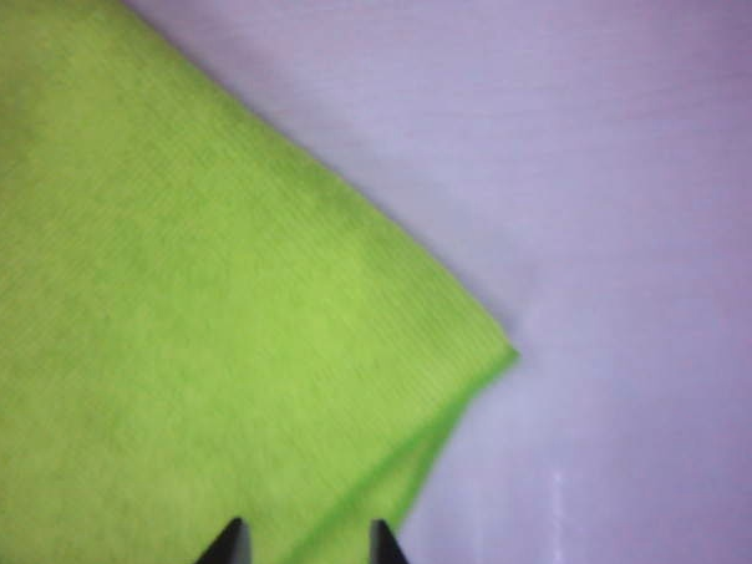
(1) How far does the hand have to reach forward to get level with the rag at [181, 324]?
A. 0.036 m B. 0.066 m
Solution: B.
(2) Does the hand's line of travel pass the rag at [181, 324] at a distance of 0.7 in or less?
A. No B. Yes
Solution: A.
